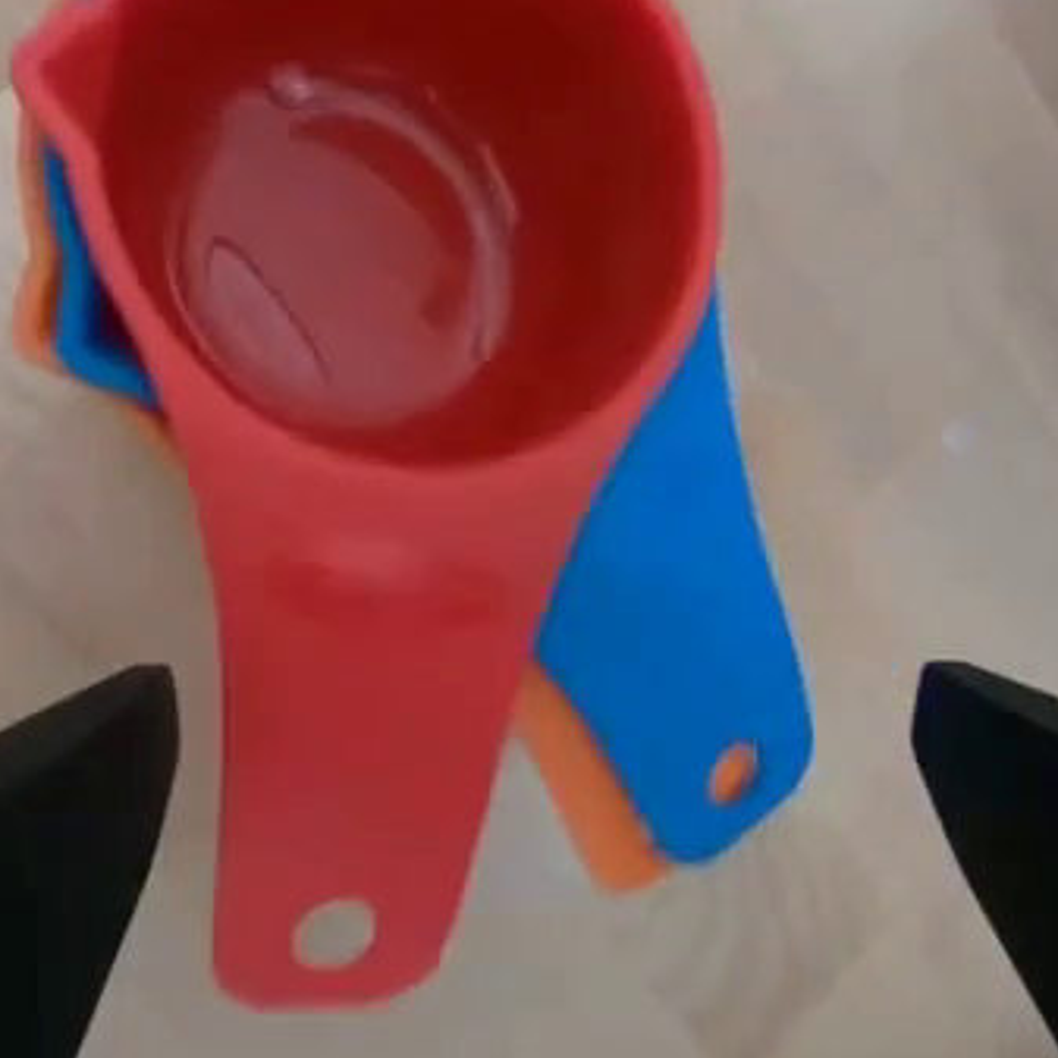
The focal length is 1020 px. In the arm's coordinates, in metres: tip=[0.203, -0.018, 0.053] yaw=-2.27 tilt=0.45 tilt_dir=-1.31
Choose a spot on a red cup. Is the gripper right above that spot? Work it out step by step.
Red cup: at (378, 196)
Going straight down, the gripper lands at: (523, 692)
Error right in the image ~ -0.012 m
Error up in the image ~ 0.063 m
Image right, in the arm's axes = (cos(yaw), sin(yaw)) = (cos(-2.27), sin(-2.27)) = (-0.644, -0.765)
Image up, in the arm's axes = (-sin(yaw), cos(yaw)) = (0.765, -0.644)
Move = error right * image right + error up * image up = -0.012 * (-0.644, -0.765) + 0.063 * (0.765, -0.644) = (0.056, -0.031) m
New position = tip + move = (0.203, -0.018) + (0.056, -0.031) = (0.259, -0.049) m
Distance to move = sqrt(0.056**2 + (-0.031)**2) = 0.064 m
Lined up (within 0.02 m)? 0.064 >= 0.02, so no
